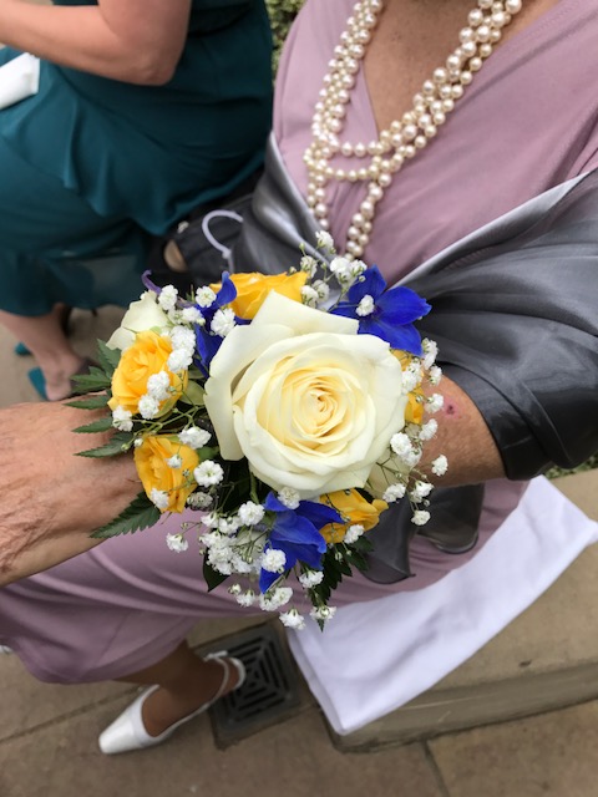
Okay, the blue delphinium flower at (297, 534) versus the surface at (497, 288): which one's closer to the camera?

The blue delphinium flower at (297, 534).

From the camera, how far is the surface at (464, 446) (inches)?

~20.1 in.

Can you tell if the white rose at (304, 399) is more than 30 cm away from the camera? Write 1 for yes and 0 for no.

1

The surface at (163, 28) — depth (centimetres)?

~62.3 cm.

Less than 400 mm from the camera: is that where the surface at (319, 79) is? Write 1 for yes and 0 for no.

0

